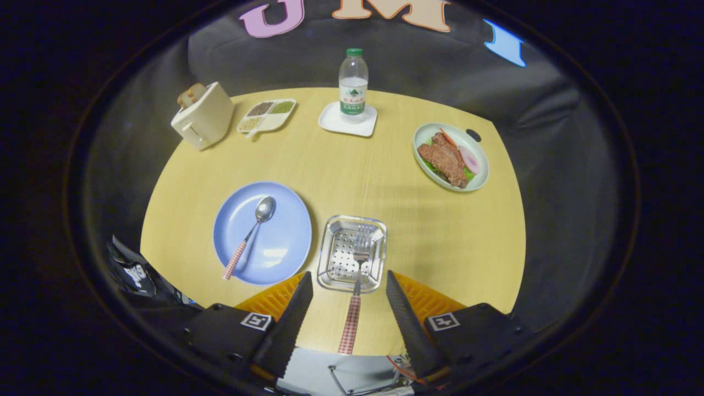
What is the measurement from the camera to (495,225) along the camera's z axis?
0.296 m

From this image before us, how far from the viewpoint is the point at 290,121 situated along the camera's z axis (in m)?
0.390

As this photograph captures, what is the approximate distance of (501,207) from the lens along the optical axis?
31.3cm

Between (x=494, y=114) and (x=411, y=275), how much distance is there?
26.71 inches

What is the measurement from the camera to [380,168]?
1.119ft

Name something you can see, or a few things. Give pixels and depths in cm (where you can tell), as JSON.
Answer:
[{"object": "water bottle", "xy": [353, 82]}, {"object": "spoon", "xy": [261, 216], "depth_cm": 28.7}, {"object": "blue plate", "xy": [283, 250], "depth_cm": 27.2}, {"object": "white coaster", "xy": [336, 122], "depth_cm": 37.8}, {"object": "cream toaster", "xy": [202, 115]}, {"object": "round table", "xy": [429, 242], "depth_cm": 28.4}]

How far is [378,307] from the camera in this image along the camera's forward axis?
0.790 feet

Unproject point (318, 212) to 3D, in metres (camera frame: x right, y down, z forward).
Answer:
(-0.064, 0.013, 0.302)

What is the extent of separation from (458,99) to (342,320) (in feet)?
2.487

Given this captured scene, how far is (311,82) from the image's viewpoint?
1.588 feet

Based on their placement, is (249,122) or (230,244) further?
(249,122)

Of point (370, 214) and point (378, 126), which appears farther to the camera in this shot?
point (378, 126)

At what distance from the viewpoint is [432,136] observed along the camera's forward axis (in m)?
0.369

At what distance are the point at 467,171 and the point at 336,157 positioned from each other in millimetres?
278

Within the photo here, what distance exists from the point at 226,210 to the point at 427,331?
1.191 feet

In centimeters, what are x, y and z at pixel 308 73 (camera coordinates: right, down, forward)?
(-16.6, -52.6, 44.3)

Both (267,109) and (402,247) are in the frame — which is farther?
(267,109)

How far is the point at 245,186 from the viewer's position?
0.944 ft
